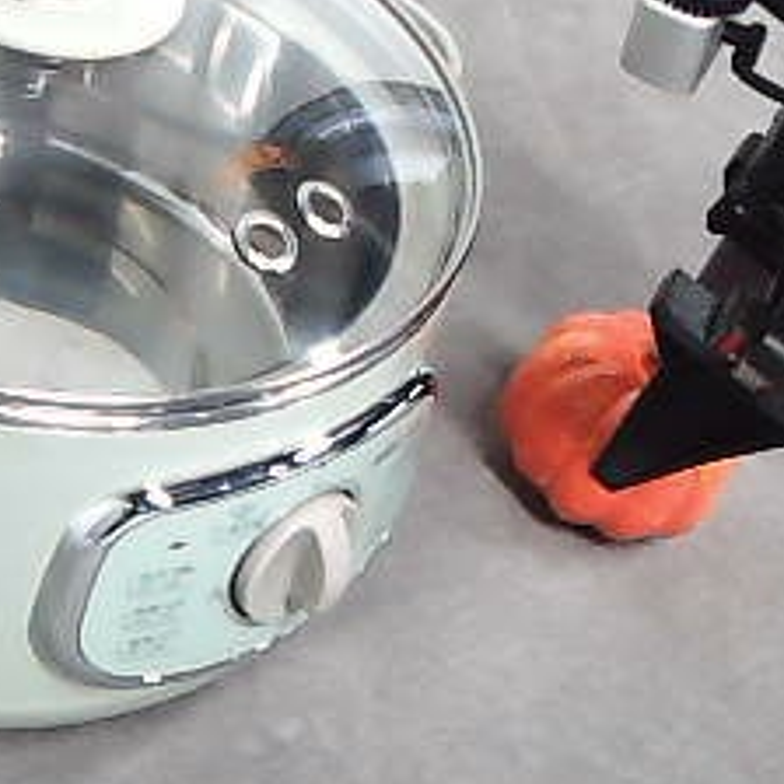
Query: Which is shorter in length in real life, the knob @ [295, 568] or the lid?
a: the lid
b: the knob
Result: b
Query: To reach the orange pumpkin, does the lid need to go left or right, judging by the image?
a: right
b: left
Result: a
Query: Toward which side of the frame must the knob be moved to get to the lid? Pick left or right.
a: right
b: left
Result: b
Query: For reaching the orange pumpkin, does the knob go up or down in the picture?
a: down
b: up
Result: b
Query: To be placed on the lid, does the knob have to go down or up in the frame?
a: up
b: down
Result: a
